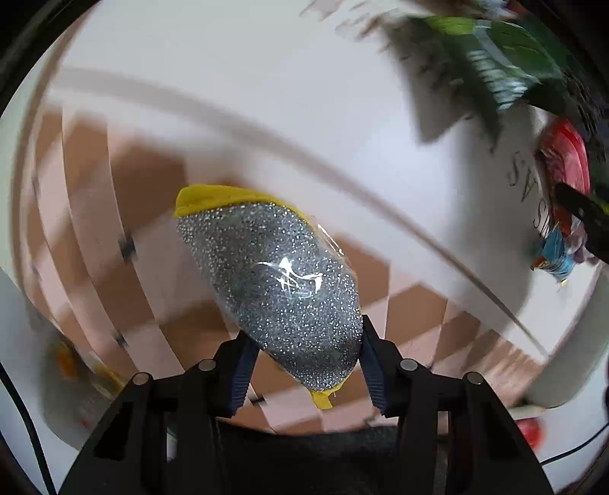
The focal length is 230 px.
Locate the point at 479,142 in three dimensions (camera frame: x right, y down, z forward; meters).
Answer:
(0.088, -0.058, 0.082)

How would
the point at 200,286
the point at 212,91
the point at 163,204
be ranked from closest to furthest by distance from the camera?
1. the point at 212,91
2. the point at 163,204
3. the point at 200,286

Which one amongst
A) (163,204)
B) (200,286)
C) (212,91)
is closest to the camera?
(212,91)

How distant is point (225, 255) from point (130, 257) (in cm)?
7.8

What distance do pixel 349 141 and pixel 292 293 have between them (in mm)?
62

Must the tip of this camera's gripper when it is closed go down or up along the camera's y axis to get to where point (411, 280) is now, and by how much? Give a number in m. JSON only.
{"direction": "up", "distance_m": 0.023}

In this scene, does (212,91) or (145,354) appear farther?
(145,354)

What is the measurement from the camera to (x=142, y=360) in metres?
0.134

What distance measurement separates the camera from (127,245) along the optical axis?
100 mm

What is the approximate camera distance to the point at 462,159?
86 millimetres

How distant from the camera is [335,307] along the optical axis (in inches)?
3.27

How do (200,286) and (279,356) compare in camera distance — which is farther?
(200,286)

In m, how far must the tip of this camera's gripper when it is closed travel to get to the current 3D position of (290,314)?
0.054

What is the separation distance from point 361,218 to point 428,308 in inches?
2.94

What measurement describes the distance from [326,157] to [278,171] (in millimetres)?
20

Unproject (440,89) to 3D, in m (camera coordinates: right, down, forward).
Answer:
(0.062, -0.077, 0.071)

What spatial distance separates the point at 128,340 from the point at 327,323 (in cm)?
14.4

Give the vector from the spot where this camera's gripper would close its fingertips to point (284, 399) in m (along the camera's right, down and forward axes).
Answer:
(-0.014, 0.072, 0.026)

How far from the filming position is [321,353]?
0.088 m

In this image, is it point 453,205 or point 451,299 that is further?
point 451,299

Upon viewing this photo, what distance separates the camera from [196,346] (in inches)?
5.12

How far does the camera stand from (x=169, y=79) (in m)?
0.066

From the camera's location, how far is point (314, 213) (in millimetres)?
97

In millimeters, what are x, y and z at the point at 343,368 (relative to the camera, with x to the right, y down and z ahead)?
(17, 47, 94)

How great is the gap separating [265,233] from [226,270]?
0.056ft

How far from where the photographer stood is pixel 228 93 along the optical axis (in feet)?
0.237

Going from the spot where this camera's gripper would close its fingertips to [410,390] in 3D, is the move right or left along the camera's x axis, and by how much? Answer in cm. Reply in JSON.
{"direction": "right", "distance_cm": 3.3}
